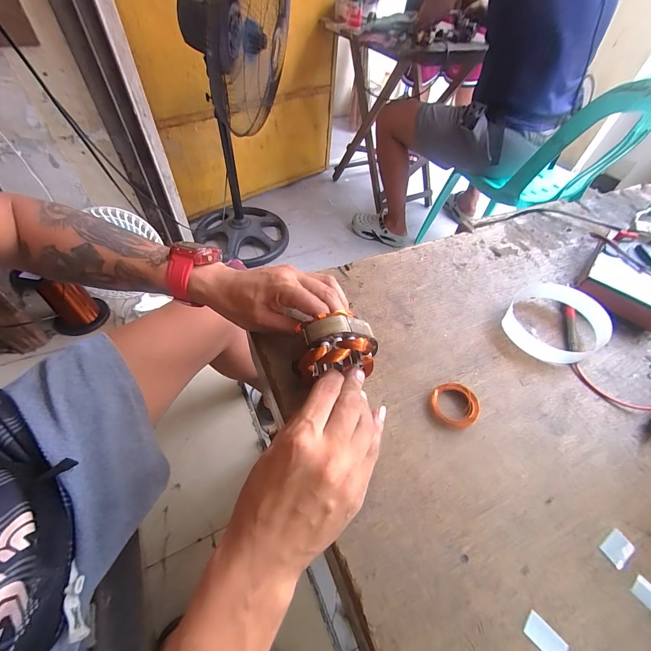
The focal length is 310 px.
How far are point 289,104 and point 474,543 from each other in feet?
5.804

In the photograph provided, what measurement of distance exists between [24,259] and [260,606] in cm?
37.7

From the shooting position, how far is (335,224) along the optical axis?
1601 mm

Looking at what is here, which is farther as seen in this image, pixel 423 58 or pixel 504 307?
pixel 423 58

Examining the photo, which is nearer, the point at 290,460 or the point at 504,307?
the point at 290,460

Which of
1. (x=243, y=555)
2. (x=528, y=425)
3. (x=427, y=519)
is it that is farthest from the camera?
(x=528, y=425)

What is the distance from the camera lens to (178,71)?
1.141 m

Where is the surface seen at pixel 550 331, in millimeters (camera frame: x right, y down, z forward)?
(269, 7, 368)

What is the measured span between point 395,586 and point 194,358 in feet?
1.335

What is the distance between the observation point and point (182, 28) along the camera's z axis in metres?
0.953

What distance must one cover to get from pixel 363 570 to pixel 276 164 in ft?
5.925

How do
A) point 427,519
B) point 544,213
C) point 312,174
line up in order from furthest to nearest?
point 312,174
point 544,213
point 427,519

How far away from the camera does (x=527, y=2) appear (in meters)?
0.791

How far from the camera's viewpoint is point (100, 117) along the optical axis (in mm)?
730

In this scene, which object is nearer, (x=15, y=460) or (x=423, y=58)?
(x=15, y=460)

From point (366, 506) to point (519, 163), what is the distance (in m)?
1.150

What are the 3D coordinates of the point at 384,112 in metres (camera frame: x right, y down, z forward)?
(0.222, -0.799, 1.157)

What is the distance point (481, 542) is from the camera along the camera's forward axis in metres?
0.235

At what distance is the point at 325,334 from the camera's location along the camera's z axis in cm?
24.1

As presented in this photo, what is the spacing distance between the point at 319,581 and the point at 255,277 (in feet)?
2.541

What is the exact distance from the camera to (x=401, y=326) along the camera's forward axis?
1.175 feet

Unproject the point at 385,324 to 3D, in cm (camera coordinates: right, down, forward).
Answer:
(7.0, -0.2, 35.9)

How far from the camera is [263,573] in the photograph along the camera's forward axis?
0.194 metres
